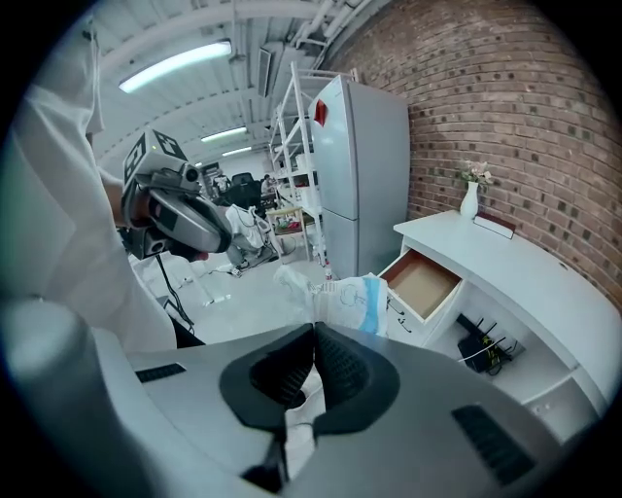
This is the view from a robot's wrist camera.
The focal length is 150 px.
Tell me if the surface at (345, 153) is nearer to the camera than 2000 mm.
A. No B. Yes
B
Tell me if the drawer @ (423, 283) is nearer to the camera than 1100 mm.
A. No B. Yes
B
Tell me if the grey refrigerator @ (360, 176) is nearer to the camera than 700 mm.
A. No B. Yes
A
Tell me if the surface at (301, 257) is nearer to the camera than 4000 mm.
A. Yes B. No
A
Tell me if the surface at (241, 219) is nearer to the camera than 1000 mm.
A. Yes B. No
B
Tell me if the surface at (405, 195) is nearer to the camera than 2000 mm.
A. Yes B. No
A
